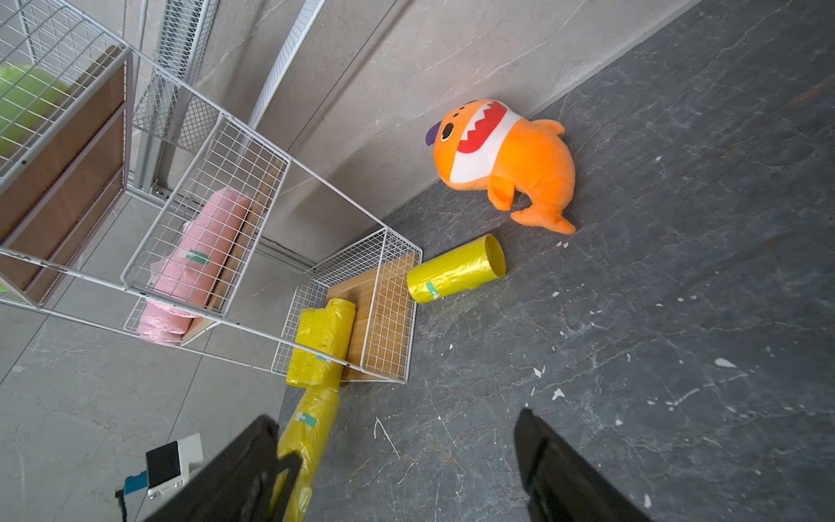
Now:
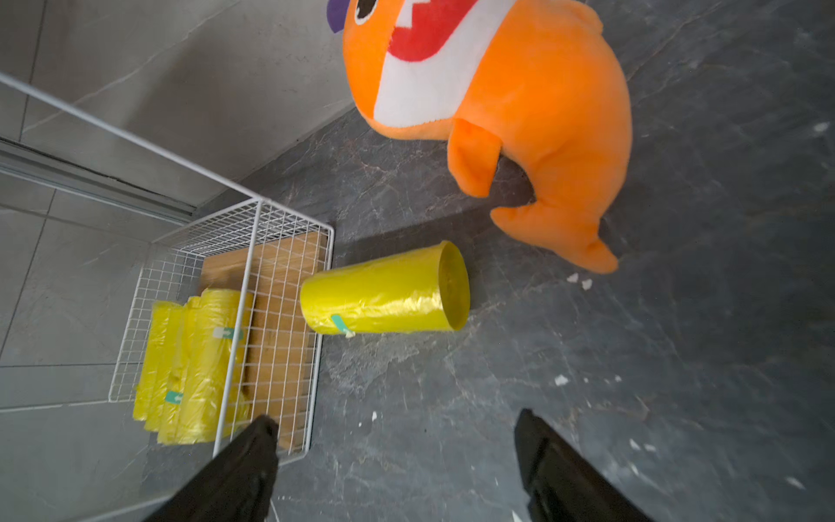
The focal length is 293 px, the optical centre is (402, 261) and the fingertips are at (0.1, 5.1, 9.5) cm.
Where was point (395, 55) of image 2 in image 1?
[460, 151]
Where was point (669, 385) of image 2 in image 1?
[606, 280]
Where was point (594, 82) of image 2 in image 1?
[554, 150]
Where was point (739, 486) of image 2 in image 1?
[637, 314]
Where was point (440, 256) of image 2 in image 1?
[486, 238]
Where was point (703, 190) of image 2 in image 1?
[614, 191]
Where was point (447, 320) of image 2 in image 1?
[494, 273]
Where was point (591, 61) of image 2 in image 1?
[551, 143]
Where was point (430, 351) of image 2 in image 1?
[484, 300]
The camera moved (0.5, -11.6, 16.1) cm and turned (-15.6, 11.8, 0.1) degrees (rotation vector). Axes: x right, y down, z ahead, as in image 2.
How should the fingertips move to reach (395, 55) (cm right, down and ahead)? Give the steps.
Same point in image 1: (460, 151)
Lens distortion: small
Corrected for the turn = (460, 151) rotated by (15.6, -11.8, -0.1) degrees = (402, 50)
Shift in x = 402 - 395 = 7 px, too small to triangulate
Estimated depth ≈ 16.5 cm
Right of the camera ≈ -0.4 cm
Down from the camera ≈ -10.9 cm
Offset = (right, down, depth) - fingertips = (-0.4, -10.9, 16.5) - (0.1, 5.1, 9.5) = (-0.5, -16.0, 7.0) cm
If I closed now, would that point be between the fingertips? no
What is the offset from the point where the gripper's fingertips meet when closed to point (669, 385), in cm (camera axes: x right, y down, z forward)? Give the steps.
Same point in image 1: (606, 280)
Lens distortion: small
Corrected for the turn = (606, 280) rotated by (15.6, -11.8, -0.1) degrees = (529, 201)
Shift in y = 201 - 385 = -184 px
Pixels from centre = 201 - 261 = -60 px
Depth = (focal length × move down - pixels from centre × move ahead) / shift = (293 × (-11.6) - (-60) × 16.1) / (-184) = (-3398.8 - (-966)) / (-184) = -2432.8 / (-184) = 13.2 cm
Right of the camera ≈ 12.1 cm
Down from the camera ≈ 5.2 cm
Offset = (right, down, depth) - fingertips = (12.1, 5.2, 13.2) - (0.1, 5.1, 9.5) = (12.0, 0.1, 3.7) cm
If I closed now, would that point be between the fingertips? no
